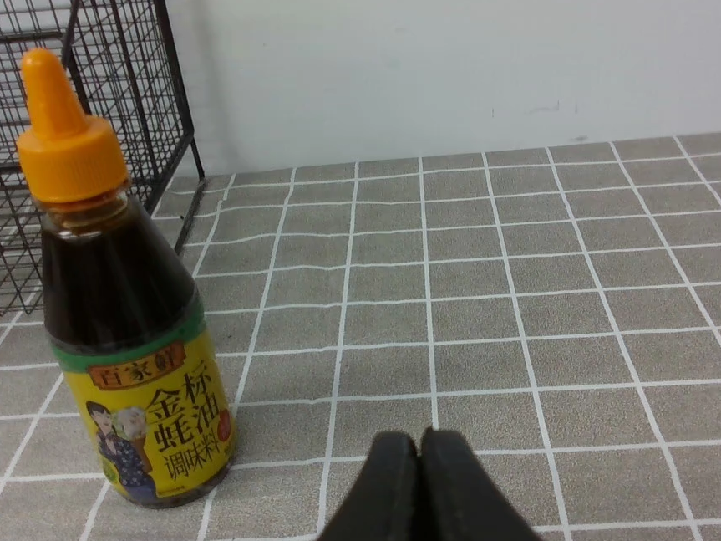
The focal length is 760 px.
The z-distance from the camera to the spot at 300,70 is 556 millimetres.
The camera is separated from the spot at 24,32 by 544 millimetres.
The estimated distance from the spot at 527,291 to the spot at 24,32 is 390 millimetres.
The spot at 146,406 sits 287 millimetres from the camera.
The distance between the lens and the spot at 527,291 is 429 millimetres.
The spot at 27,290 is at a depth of 481 millimetres.
